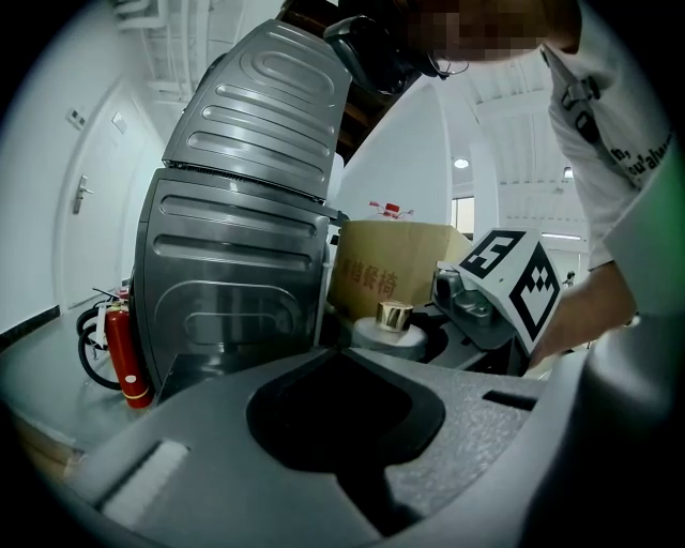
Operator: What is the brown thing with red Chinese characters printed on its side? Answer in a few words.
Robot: A cardboard box.
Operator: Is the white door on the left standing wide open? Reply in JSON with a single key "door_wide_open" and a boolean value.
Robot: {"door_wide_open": false}
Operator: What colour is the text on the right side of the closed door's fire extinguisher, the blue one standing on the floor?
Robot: The extinguisher is red, not blue.
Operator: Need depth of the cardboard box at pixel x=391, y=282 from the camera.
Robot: About 54.7 centimeters
